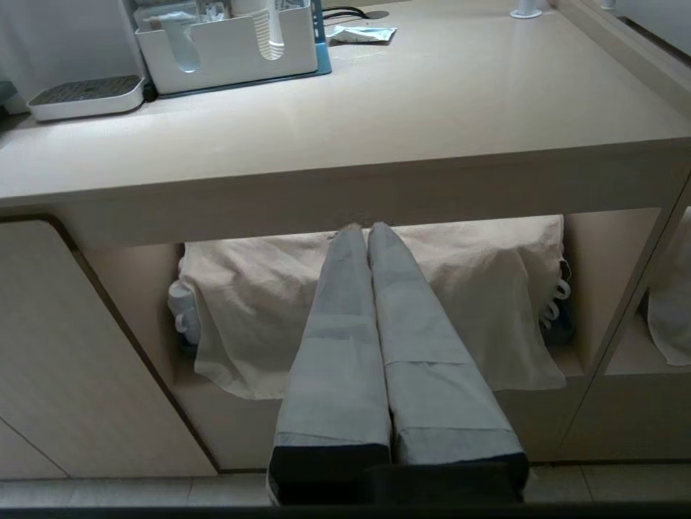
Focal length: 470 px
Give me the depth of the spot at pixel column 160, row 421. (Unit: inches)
39.7
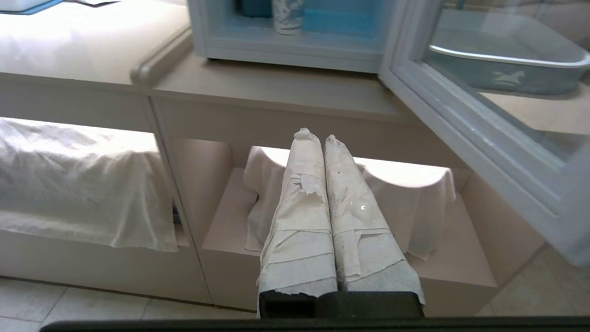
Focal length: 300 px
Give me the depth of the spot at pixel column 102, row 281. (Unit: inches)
42.0
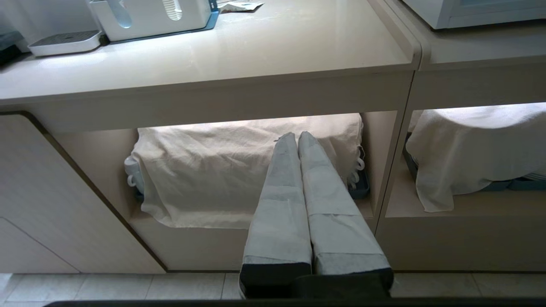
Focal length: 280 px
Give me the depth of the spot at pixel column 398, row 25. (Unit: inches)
22.2
